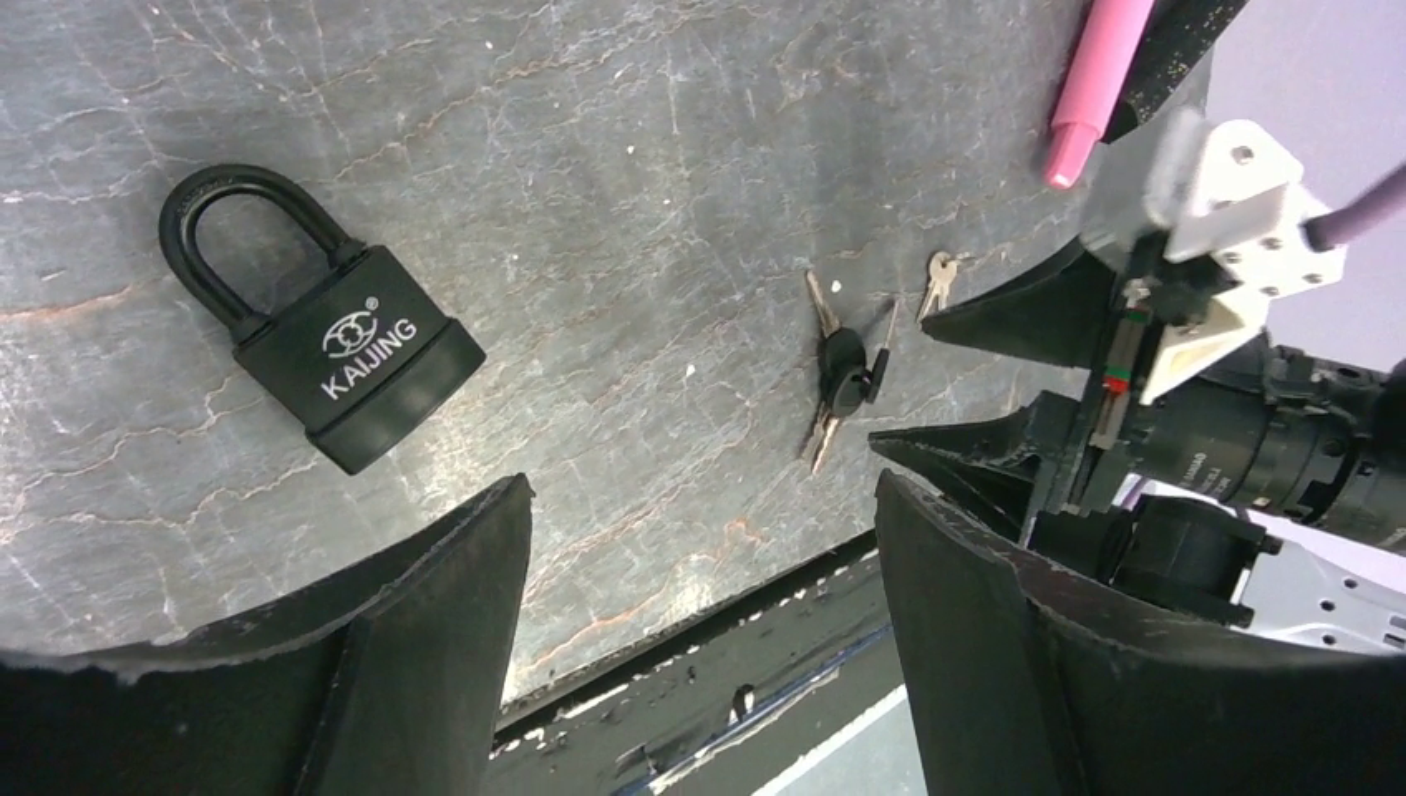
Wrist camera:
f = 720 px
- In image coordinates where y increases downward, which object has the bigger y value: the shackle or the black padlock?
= the black padlock
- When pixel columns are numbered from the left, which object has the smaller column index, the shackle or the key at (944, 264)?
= the shackle
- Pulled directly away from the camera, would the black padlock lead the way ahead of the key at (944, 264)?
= no
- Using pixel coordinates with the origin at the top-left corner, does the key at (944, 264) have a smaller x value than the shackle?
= no
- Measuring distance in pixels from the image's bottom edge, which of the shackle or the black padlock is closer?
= the black padlock
